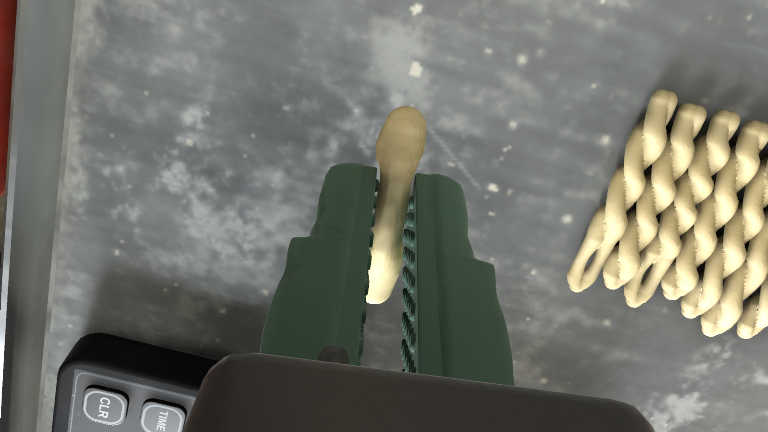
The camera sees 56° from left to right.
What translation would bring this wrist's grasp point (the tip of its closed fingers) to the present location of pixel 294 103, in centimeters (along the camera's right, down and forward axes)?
(-3.0, -3.3, 6.3)

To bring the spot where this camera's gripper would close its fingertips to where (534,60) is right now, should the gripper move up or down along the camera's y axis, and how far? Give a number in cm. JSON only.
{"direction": "up", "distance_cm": 4.4}

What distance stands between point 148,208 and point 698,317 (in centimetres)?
19.9

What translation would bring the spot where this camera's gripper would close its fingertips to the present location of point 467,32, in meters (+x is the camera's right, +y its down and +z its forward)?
(0.024, -0.052, 0.052)

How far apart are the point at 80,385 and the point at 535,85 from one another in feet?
0.62

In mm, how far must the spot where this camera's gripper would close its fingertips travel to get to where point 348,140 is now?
73

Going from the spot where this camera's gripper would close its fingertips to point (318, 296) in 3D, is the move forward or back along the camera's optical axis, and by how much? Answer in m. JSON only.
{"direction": "back", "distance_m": 0.055}

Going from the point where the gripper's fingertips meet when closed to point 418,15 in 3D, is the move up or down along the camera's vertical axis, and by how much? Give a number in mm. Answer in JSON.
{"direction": "up", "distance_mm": 57}

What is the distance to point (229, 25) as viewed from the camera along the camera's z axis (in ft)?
0.73

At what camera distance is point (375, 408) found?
0.153 ft

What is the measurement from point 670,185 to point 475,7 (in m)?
0.08

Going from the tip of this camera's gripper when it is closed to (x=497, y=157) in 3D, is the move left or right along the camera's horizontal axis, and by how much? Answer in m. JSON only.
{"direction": "right", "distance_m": 0.035}

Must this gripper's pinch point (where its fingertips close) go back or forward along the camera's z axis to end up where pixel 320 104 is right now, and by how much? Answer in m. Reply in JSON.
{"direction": "forward", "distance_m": 0.063}

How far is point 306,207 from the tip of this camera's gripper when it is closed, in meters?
0.09

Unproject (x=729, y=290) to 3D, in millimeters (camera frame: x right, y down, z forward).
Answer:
(119, 26, 250)

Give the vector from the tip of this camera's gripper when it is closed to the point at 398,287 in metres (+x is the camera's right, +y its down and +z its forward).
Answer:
(0.003, 0.029, 0.094)

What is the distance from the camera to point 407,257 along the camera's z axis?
144 mm

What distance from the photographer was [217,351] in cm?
27.7

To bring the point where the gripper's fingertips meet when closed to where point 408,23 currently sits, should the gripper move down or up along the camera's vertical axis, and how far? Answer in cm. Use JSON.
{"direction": "up", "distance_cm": 5.5}

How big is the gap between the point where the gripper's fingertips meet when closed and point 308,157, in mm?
78
